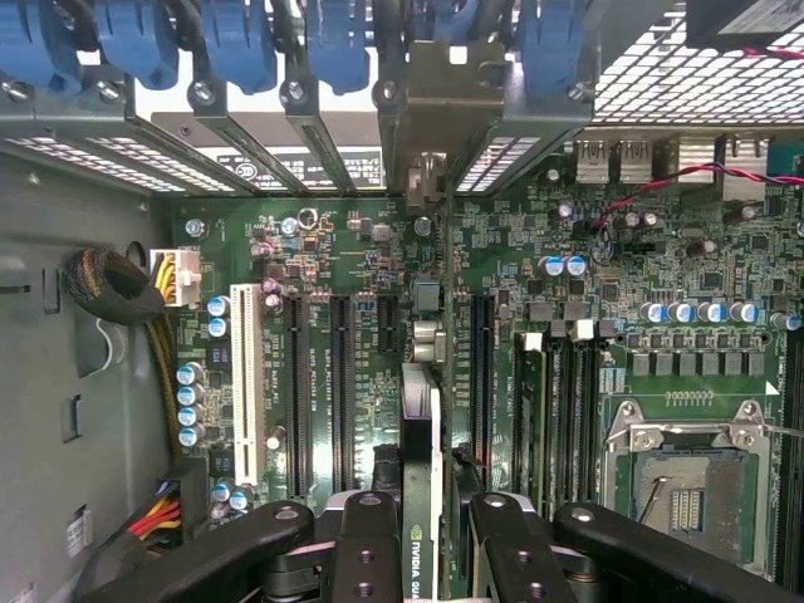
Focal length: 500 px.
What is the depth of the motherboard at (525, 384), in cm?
22.4
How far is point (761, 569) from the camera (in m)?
0.227
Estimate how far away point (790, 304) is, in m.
0.220
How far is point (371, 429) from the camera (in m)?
0.223
